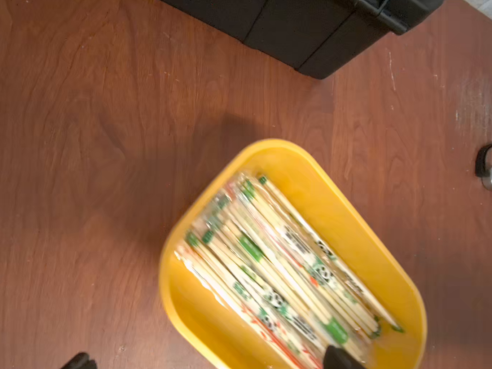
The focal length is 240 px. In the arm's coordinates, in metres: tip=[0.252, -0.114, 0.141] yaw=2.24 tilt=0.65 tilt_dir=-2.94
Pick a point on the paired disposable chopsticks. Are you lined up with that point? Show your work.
Paired disposable chopsticks: pixel (276, 267)
Spot straight below the gripper: (165, 293)
Error right in the picture ≈ 0.104 m
Error up in the picture ≈ 0.019 m
Picture right, in the arm's axes = (cos(yaw), sin(yaw)) = (cos(2.24), sin(2.24)) = (-0.620, 0.784)
Picture up, in the arm's axes = (-sin(yaw), cos(yaw)) = (-0.784, -0.620)
Move = error right * picture right + error up * picture up = 0.104 * (-0.620, 0.784) + 0.019 * (-0.784, -0.620) = (-0.079, 0.070) m
Goal = tip + move = (0.252, -0.114) + (-0.079, 0.070) = (0.173, -0.044) m
Distance to move = sqrt((-0.079)^2 + 0.070^2) = 0.106 m
Lined up (within 0.02 m)? 0.106 >= 0.02, so no
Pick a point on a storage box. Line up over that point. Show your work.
Storage box: pixel (302, 162)
Spot straight below the gripper: (165, 293)
Error right in the picture ≈ 0.105 m
Error up in the picture ≈ 0.103 m
Picture right, in the arm's axes = (cos(yaw), sin(yaw)) = (cos(2.24), sin(2.24)) = (-0.620, 0.784)
Picture up, in the arm's axes = (-sin(yaw), cos(yaw)) = (-0.784, -0.620)
Move = error right * picture right + error up * picture up = 0.105 * (-0.620, 0.784) + 0.103 * (-0.784, -0.620) = (-0.146, 0.018) m
Goal = tip + move = (0.252, -0.114) + (-0.146, 0.018) = (0.106, -0.096) m
Distance to move = sqrt((-0.146)^2 + 0.018^2) = 0.147 m
Already lined up (within 0.02 m)? 0.147 >= 0.02, so no
